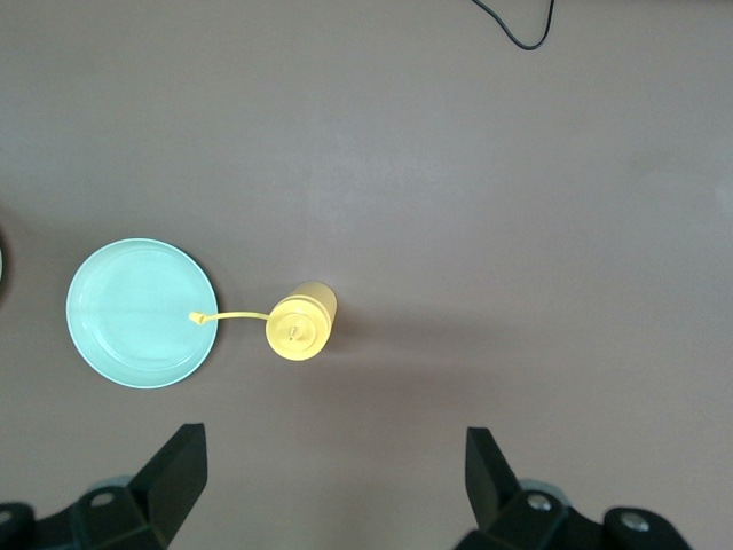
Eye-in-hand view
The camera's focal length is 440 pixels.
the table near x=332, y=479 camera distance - 24.5 in
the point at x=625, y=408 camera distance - 24.1 in
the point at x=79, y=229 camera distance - 23.2 in
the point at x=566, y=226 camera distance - 23.2 in
